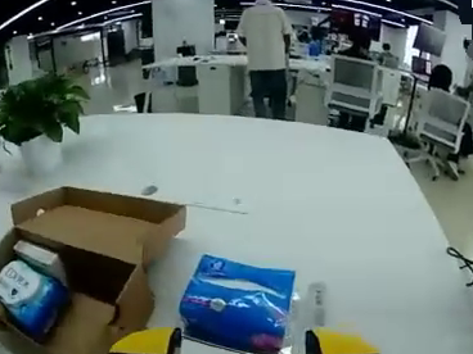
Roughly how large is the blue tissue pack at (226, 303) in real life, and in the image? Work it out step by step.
Real span ≈ 12.7 cm
Edge pixels: (184, 295), (288, 315)
Apparent span = √((288 − 184)² + (315 − 295)²) = 106 px
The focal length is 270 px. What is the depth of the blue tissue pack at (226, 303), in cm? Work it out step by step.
Depth = focal length × real span / apparent span = 270 × 12.7 / 106 = 32.3 cm
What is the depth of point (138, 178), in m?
0.66
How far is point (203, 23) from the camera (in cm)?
469.2
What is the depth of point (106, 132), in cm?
96.0
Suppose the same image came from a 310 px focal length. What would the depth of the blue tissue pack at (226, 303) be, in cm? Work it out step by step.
Depth = focal length × real span / apparent span = 310 × 12.7 / 106 = 37.1 cm
